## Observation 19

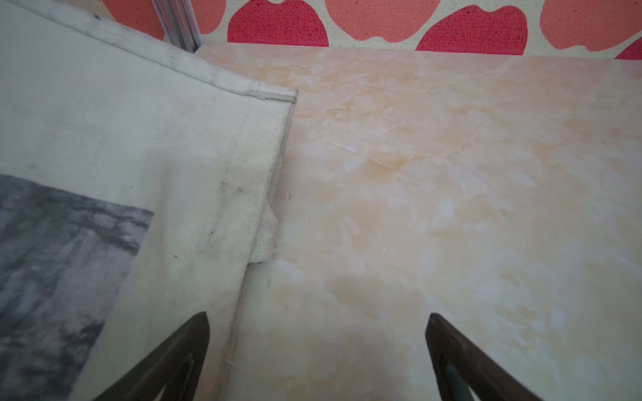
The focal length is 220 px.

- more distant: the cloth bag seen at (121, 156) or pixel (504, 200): pixel (504, 200)
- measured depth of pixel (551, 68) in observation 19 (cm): 33.3
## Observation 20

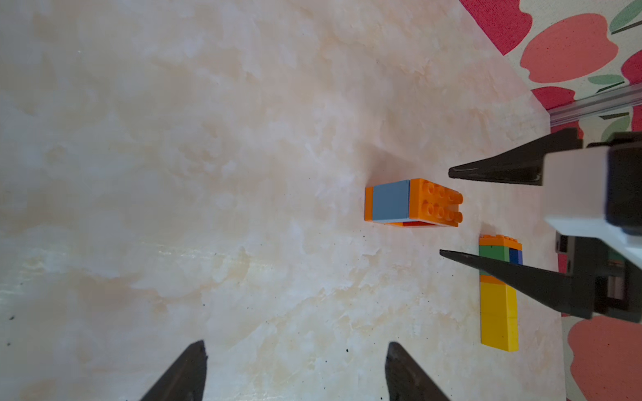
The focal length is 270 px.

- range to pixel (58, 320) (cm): 12.5
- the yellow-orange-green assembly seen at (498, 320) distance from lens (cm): 38.6
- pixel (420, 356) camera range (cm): 30.8
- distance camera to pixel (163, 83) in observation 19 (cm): 13.1
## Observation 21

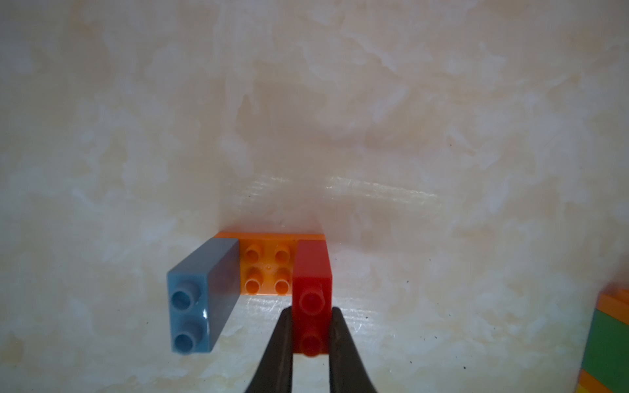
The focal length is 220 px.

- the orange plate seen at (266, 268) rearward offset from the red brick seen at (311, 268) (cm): 3.5
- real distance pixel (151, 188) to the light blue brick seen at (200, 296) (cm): 7.5
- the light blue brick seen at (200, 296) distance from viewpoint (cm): 8.4
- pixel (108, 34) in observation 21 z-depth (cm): 11.6
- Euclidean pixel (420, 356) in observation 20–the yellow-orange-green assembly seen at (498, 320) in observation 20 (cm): 15.0
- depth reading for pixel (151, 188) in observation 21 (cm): 12.6
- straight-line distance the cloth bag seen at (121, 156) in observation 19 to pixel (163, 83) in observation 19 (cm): 4.7
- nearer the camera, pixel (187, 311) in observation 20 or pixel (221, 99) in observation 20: pixel (187, 311) in observation 20
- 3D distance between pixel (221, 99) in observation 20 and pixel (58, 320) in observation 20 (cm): 15.2
